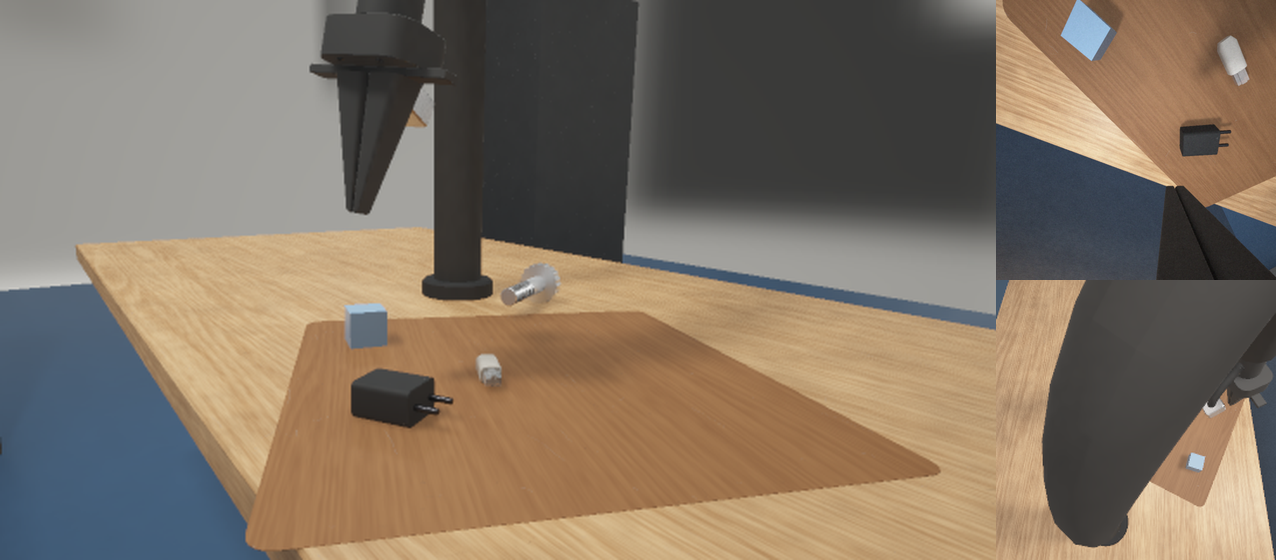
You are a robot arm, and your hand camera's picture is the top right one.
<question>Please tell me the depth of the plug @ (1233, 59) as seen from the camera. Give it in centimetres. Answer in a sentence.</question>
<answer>The depth of the plug @ (1233, 59) is 15.6 centimetres.</answer>
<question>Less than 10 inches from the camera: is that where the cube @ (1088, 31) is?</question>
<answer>yep</answer>
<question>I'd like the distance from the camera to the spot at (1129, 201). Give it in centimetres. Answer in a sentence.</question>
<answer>In this image, the depth of the spot at (1129, 201) is roughly 60.7 centimetres.</answer>
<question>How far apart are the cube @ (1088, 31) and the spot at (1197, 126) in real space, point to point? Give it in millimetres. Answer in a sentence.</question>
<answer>The direct distance between the cube @ (1088, 31) and the spot at (1197, 126) works out to 156 millimetres.</answer>
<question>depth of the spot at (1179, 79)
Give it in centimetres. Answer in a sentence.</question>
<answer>From the viewpoint of this photo, the spot at (1179, 79) is 18.2 centimetres away.</answer>
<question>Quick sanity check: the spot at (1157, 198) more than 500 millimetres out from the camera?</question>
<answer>yep</answer>
